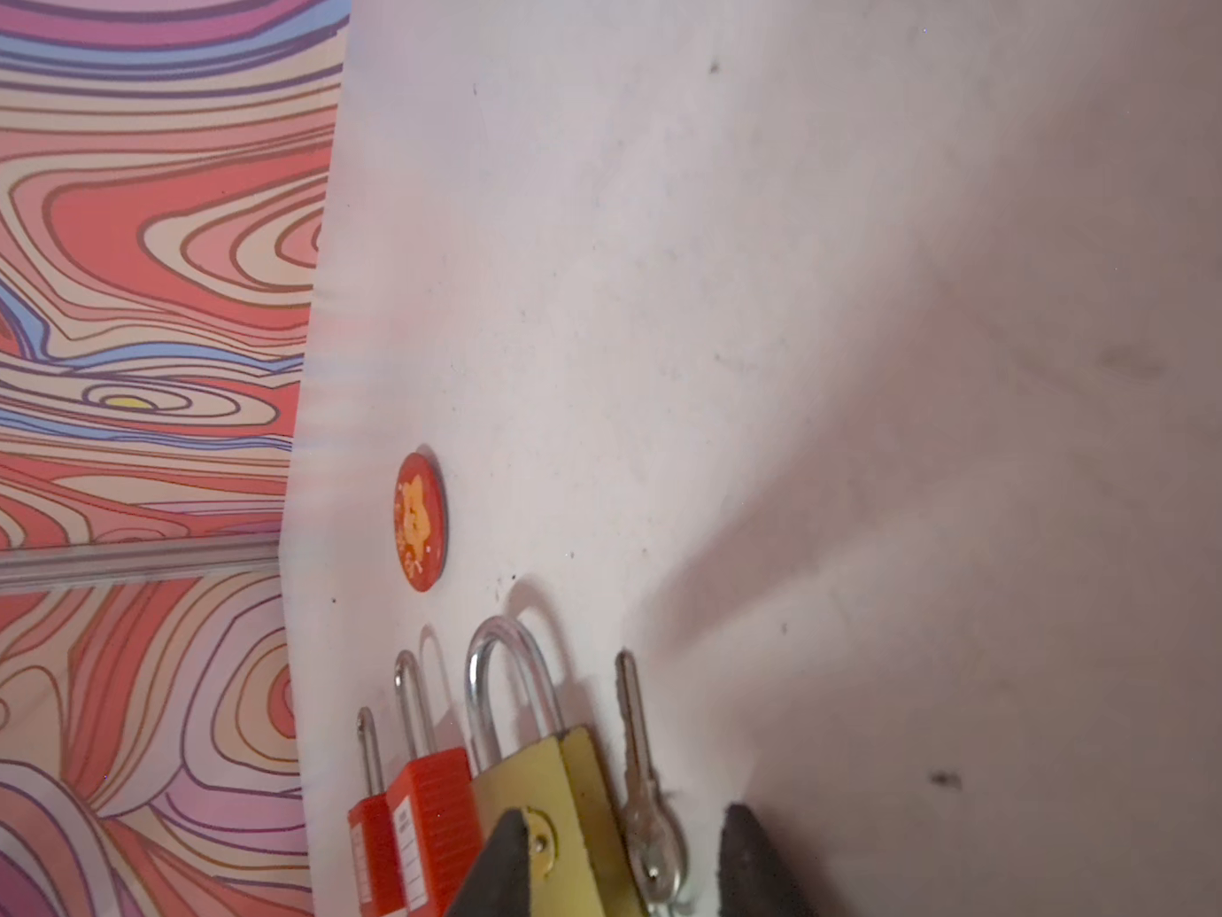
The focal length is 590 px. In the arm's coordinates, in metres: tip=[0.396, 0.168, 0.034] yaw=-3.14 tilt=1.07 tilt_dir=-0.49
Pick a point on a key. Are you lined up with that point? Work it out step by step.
Key: pixel (634, 752)
Going straight down, the gripper lands at: (705, 800)
Gap right in the image: about -0.020 m
Gap up in the image: about 0.001 m
Image right, in the arm's axes = (cos(yaw), sin(yaw)) = (cos(-3.14), sin(-3.14)) = (-1.000, -0.002)
Image up, in the arm's axes = (-sin(yaw), cos(yaw)) = (0.002, -1.000)
Move = gap right * image right + gap up * image up = -0.020 * (-1.000, -0.002) + 0.001 * (0.002, -1.000) = (0.020, -0.001) m
Target = tip + move = (0.396, 0.168) + (0.020, -0.001) = (0.416, 0.167) m
Length of the move = sqrt(0.020^2 + (-0.001)^2) = 0.02002 m
Lined up (within 0.02 m)? 0.02002 >= 0.02, so no
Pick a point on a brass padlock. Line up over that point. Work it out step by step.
Brass padlock: pixel (590, 826)
Going straight down, the gripper lands at: (705, 800)
Gap right in the image: about -0.025 m
Gap up in the image: about -0.013 m
Image right, in the arm's axes = (cos(yaw), sin(yaw)) = (cos(-3.14), sin(-3.14)) = (-1.000, -0.002)
Image up, in the arm's axes = (-sin(yaw), cos(yaw)) = (0.002, -1.000)
Move = gap right * image right + gap up * image up = -0.025 * (-1.000, -0.002) + (-0.013) * (0.002, -1.000) = (0.025, 0.013) m
Target = tip + move = (0.396, 0.168) + (0.025, 0.013) = (0.421, 0.181) m
Length of the move = sqrt(0.025^2 + 0.013^2) = 0.028 m
Lined up before the move (within 0.02 m)? 0.028 >= 0.02, so no
